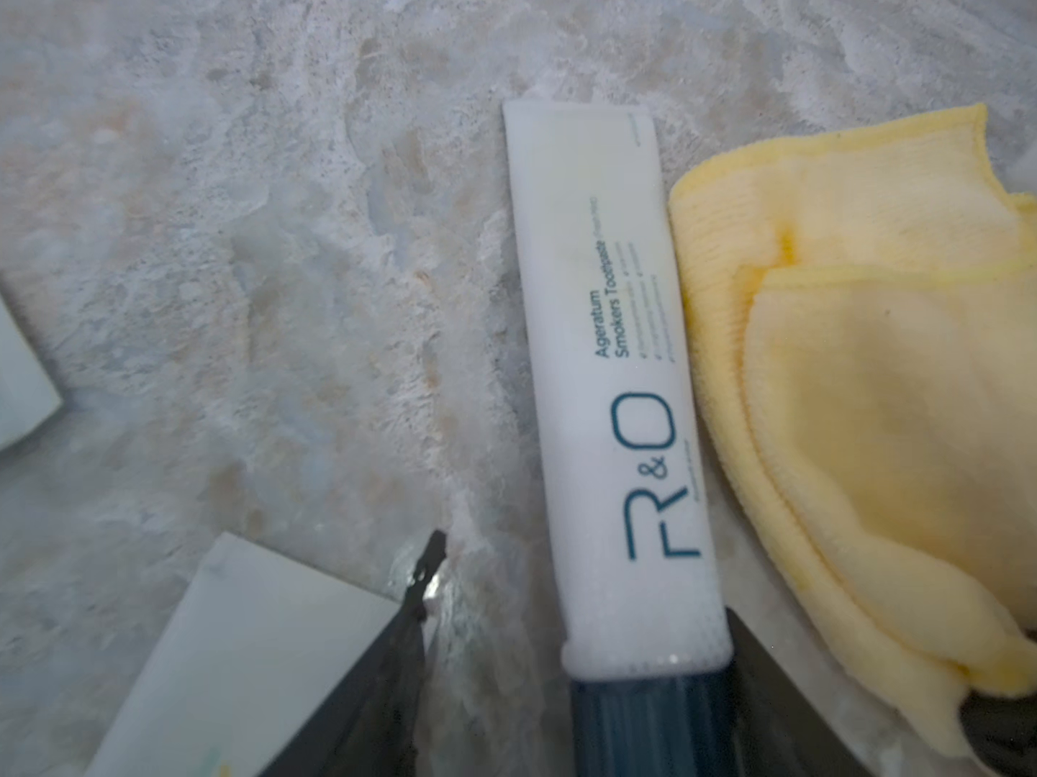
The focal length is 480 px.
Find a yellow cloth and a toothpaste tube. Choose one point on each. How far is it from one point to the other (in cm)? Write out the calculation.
Yellow cloth: at (934, 398), depth ≈ 12.5 cm
Toothpaste tube: at (608, 378), depth ≈ 10.3 cm
Offset across the image ≈ 8.7 cm
Depth offset = 12.5 − 10.3 = 2.2 cm
Straight-line distance = √(offset across the image² + depth offset²) = √(8.7² + 2.2²) = 9.0 cm
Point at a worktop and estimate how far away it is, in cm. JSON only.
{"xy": [186, 175], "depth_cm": 13.6}
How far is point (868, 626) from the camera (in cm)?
10.8
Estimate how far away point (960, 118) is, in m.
0.168
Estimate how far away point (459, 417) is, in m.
0.122
